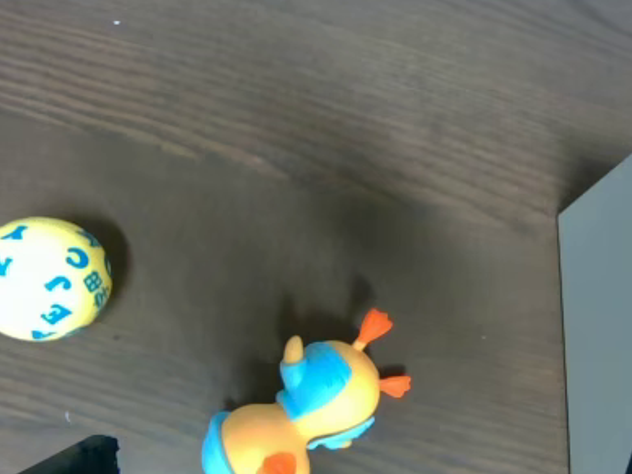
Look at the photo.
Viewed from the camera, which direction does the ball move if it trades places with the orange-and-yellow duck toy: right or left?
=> right
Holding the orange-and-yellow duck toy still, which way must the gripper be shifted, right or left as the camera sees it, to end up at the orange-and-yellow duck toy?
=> left
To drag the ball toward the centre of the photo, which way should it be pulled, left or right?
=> right
